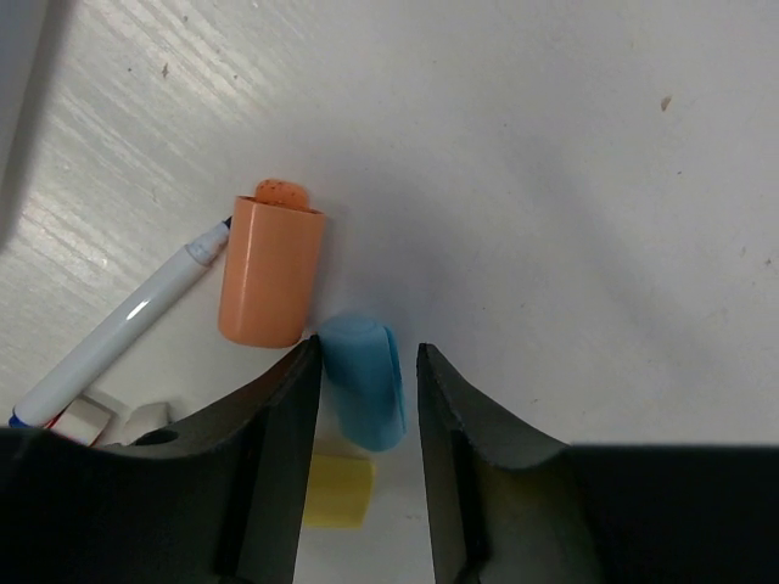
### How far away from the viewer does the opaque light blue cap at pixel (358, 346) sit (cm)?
13.5 cm

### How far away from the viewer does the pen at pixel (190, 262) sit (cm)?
13.3 cm

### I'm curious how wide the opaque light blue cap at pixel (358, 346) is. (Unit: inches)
0.8 in

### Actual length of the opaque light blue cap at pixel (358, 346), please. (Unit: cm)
4.4 cm

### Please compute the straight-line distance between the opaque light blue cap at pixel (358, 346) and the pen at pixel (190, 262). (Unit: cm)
5.3 cm

